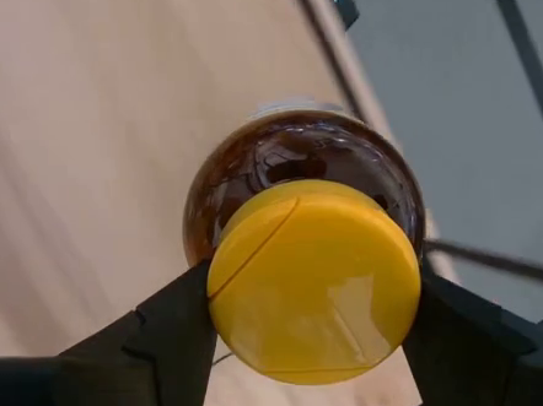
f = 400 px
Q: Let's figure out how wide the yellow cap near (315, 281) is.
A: about 1.8 inches
